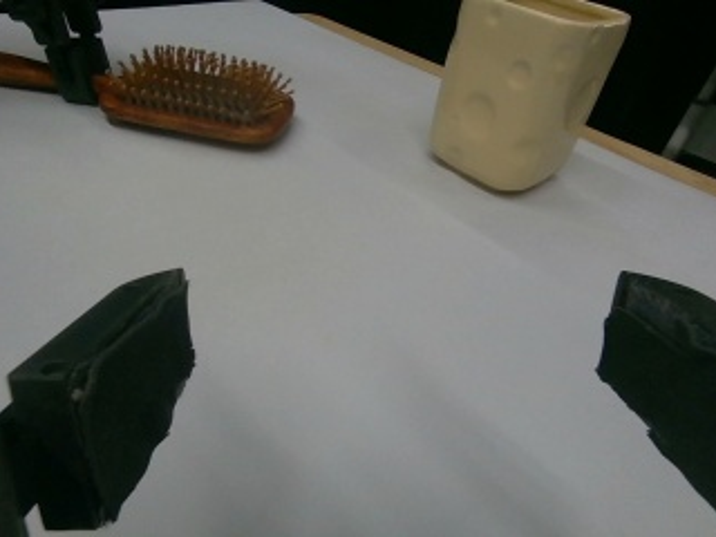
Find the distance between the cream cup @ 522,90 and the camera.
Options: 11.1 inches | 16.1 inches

11.1 inches

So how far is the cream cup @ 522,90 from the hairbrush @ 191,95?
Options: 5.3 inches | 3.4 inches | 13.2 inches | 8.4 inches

8.4 inches

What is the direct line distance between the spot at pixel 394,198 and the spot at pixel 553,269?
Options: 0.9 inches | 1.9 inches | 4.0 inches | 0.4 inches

4.0 inches

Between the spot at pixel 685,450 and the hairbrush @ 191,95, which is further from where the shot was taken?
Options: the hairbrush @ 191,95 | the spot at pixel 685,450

the hairbrush @ 191,95

